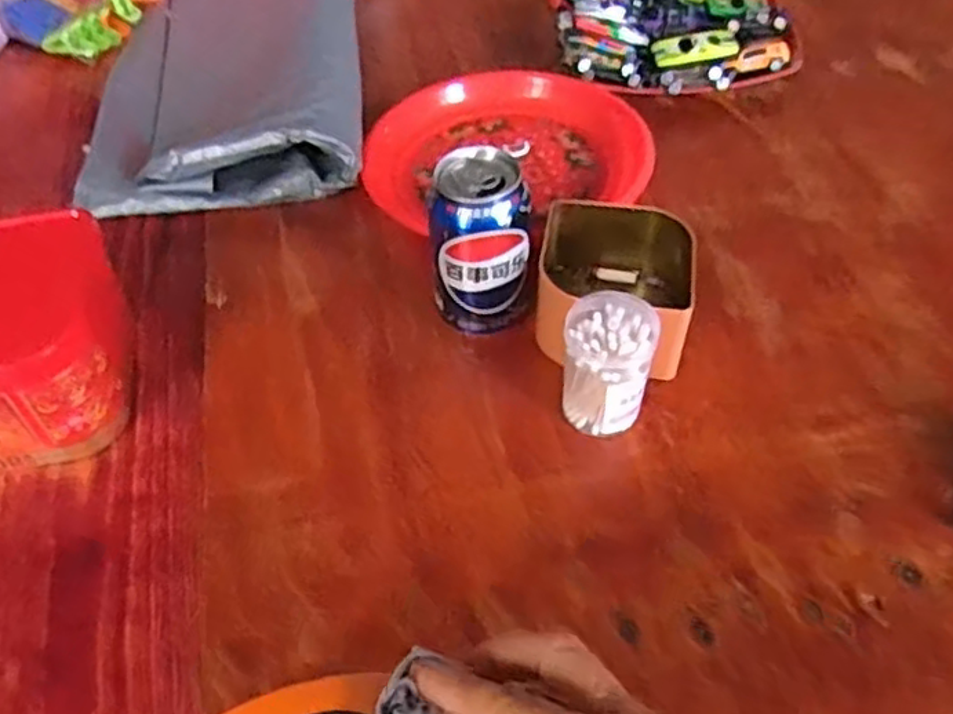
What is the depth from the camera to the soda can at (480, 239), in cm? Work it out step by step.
Edge pixels: (474, 146), (488, 333)
True size across the line of sight: about 12.4 cm
Size in pixels = sqrt((488 - 474)^2 + (333 - 146)^2) = 188 px
Focal length: about 820 px
Distance = focal length * true size / size in pixels = 820 * 12.4 / 188 = 54.1 cm
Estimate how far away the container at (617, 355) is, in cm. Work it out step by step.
Edge pixels: (620, 291), (591, 436)
True size across the line of sight: about 9.0 cm
Size in pixels = sqrt((620 - 591)^2 + (436 - 291)^2) = 148 px
Distance = focal length * true size / size in pixels = 820 * 9.0 / 148 = 49.9 cm
